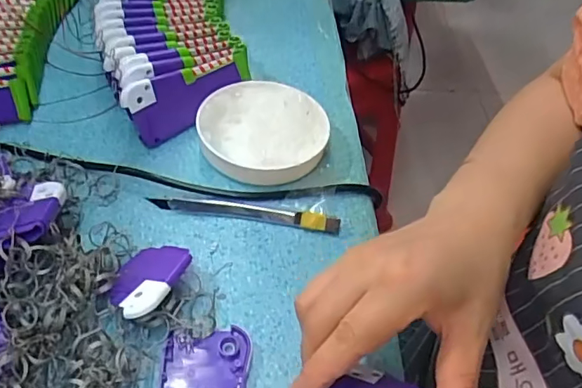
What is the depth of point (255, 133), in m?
0.410
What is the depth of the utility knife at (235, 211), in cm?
38.1
